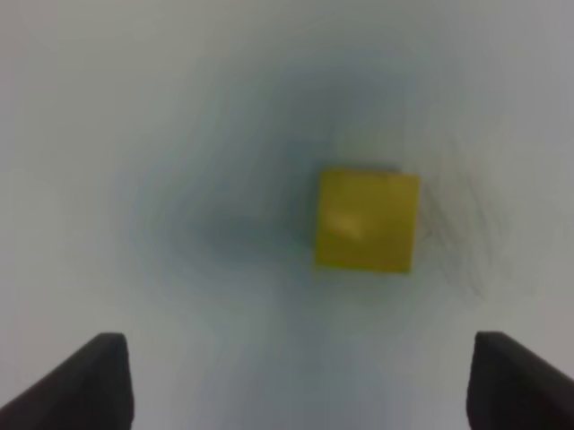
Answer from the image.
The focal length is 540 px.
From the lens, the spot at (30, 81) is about 29.0 centimetres away.
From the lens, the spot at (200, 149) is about 28.5 centimetres away.
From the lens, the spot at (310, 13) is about 27.9 centimetres away.
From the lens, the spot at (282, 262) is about 28.5 centimetres away.
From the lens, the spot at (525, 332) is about 27.9 centimetres away.
